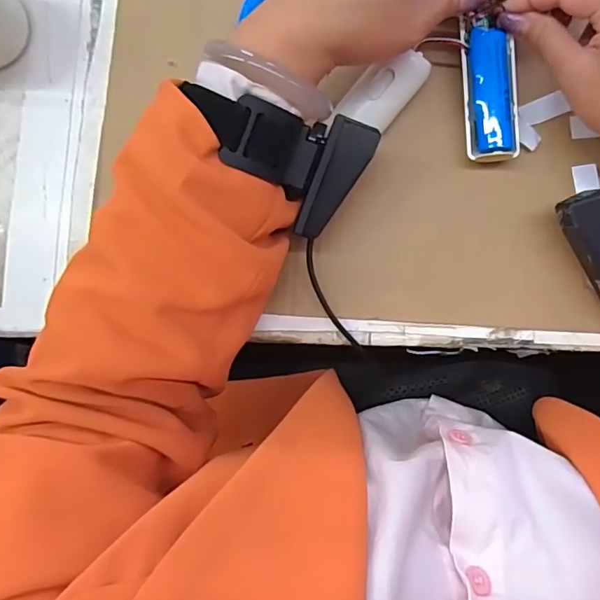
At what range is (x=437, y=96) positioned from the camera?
300 mm

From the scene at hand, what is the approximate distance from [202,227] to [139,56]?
163mm

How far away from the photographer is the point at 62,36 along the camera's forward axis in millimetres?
338

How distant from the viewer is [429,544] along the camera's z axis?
231 millimetres

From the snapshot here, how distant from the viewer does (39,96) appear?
0.34 m

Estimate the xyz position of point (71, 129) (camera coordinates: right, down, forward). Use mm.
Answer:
(-143, -112, 341)

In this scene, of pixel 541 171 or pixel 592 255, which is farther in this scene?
pixel 541 171

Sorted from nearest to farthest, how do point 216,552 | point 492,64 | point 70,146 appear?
point 216,552 < point 492,64 < point 70,146

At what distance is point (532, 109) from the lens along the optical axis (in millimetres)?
296

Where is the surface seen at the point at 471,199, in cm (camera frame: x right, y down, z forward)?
(11.2, -6.6, 30.7)

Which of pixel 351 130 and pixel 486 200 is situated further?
pixel 486 200

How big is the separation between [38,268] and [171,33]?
172 mm

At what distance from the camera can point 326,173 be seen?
0.27m

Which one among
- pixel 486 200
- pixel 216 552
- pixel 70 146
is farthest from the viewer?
pixel 70 146

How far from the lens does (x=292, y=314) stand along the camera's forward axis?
326 millimetres

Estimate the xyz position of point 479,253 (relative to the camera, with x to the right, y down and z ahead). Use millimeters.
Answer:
(118, -32, 310)

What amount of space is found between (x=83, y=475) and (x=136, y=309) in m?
0.07

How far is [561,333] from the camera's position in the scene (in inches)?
11.95

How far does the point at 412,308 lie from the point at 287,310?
79 mm

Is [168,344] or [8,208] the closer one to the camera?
[168,344]

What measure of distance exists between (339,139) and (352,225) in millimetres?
69

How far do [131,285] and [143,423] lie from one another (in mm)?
69

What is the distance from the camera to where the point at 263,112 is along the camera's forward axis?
0.24 meters
